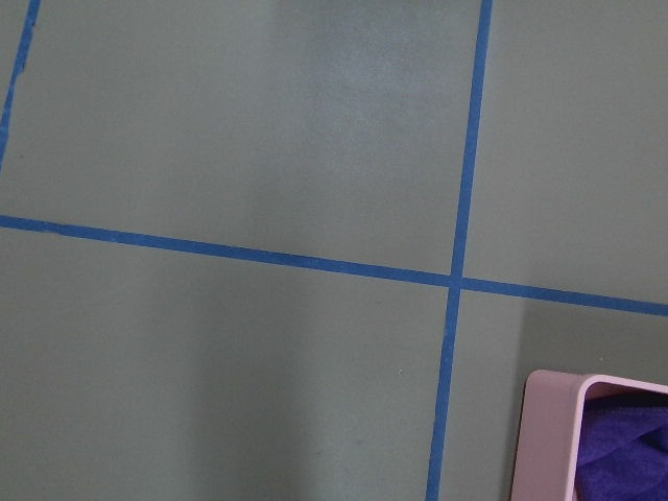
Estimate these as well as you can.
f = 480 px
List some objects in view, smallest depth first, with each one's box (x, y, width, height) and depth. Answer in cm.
pink plastic bin: [511, 371, 157, 130], 32.7 cm
purple cloth: [576, 392, 92, 109], 36.3 cm

